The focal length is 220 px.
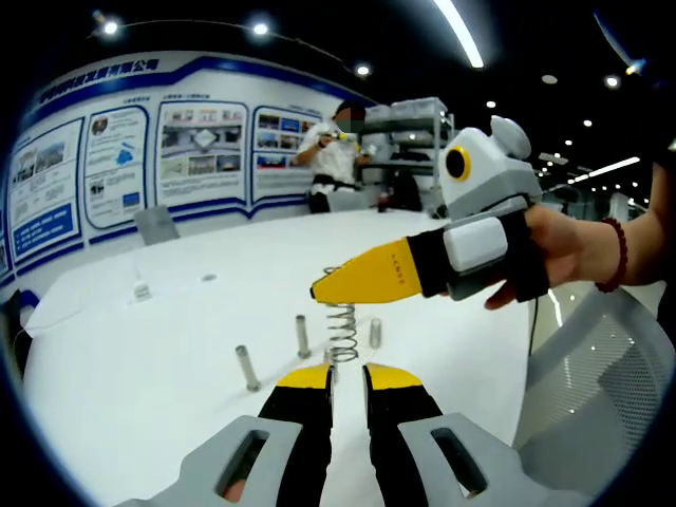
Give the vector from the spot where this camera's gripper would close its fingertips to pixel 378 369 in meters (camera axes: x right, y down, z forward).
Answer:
(0.013, -0.007, -0.020)

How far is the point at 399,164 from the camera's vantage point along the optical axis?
222.1 centimetres

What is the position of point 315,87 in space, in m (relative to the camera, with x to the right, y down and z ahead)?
(-0.369, -2.247, 2.279)

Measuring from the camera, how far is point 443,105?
78.12 inches

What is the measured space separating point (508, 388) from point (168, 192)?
7.659ft

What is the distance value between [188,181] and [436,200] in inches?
94.70

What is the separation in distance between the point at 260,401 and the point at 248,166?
2340 mm

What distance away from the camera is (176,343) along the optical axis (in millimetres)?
239

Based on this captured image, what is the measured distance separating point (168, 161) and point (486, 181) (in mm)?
2245

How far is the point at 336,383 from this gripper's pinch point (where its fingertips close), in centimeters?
12.6

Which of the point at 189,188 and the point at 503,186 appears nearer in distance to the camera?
the point at 503,186

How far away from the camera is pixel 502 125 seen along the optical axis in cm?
10.9

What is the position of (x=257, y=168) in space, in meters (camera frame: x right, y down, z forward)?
(-0.917, -0.964, 2.119)

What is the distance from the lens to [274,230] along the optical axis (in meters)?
0.944

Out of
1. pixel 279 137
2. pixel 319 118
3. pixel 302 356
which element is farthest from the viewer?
pixel 319 118

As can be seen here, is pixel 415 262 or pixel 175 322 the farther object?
pixel 175 322

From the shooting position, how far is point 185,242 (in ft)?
2.531

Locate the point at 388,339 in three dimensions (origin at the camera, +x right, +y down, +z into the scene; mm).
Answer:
(61, 110, 290)

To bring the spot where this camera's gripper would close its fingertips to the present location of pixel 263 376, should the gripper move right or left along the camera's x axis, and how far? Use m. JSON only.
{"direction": "left", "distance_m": 0.094}

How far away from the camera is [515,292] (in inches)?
5.14

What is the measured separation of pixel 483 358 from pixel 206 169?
2.315m

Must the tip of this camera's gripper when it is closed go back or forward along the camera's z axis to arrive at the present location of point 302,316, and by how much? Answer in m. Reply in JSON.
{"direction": "forward", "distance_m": 0.127}

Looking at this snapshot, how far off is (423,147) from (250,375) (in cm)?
403.9

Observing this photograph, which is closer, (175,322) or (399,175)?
(175,322)

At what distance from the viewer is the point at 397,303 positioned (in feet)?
1.258

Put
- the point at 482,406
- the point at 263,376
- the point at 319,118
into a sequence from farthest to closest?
the point at 319,118 > the point at 263,376 > the point at 482,406

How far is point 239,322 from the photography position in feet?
1.019
